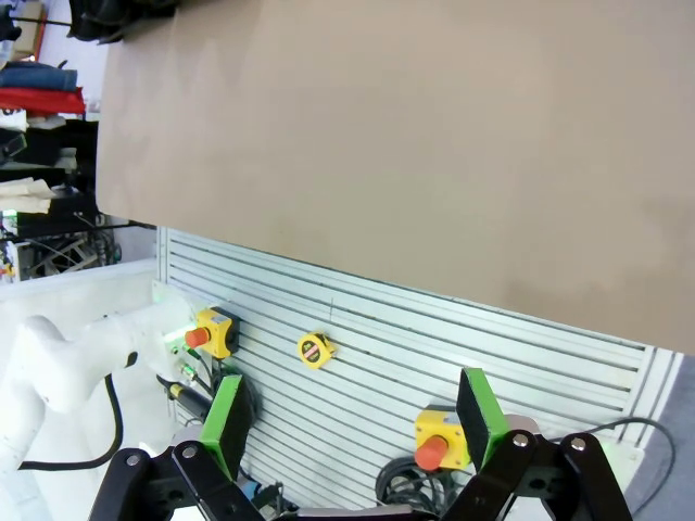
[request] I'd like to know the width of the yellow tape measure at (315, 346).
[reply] 5.9 centimeters
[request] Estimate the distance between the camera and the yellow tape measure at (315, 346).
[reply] 65.1 centimeters
